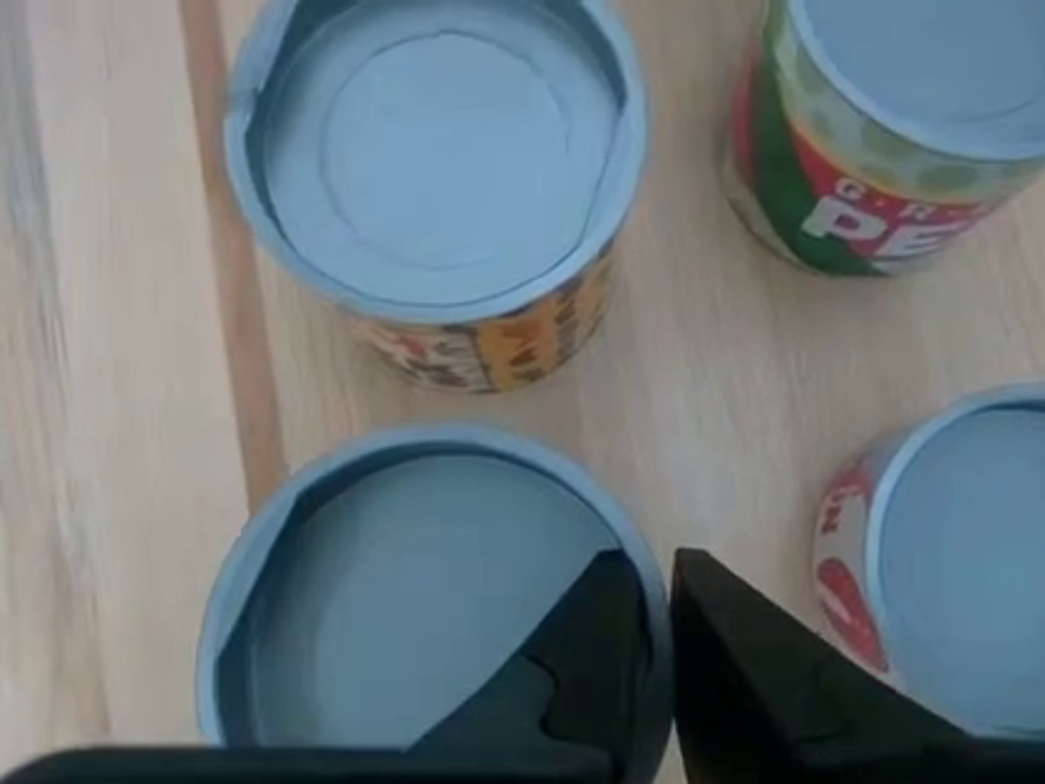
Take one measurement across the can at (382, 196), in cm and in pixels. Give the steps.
True span ≈ 6.0 cm
Opposite edges: (237, 196), (634, 196)
Span in pixels = 634 - 237 = 397 px
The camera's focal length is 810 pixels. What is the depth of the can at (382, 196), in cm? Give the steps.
Depth = focal length × true span / span in pixels = 810 × 6.0 / 397 = 12.2 cm
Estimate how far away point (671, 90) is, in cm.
19.7
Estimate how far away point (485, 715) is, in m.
0.063
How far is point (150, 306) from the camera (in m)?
0.222
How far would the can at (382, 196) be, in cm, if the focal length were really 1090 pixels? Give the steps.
Depth = focal length × true span / span in pixels = 1090 × 6.0 / 397 = 16.5 cm
